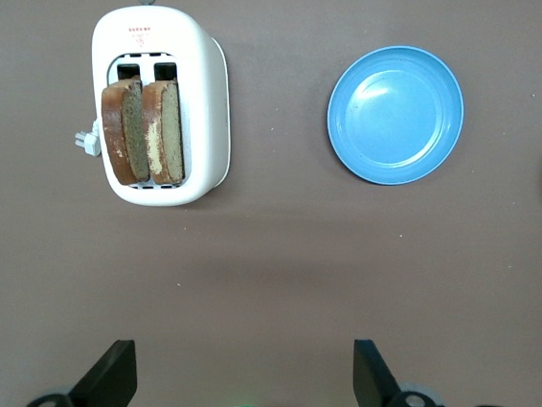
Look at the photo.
Question: Give a pixel on the toaster, and its distance along the optical axis in mm.
Answer: (204, 118), 422 mm

Question: Tell me the distance between the camera and the blue plate.
Answer: 559 mm

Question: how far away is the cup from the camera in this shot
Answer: Not found

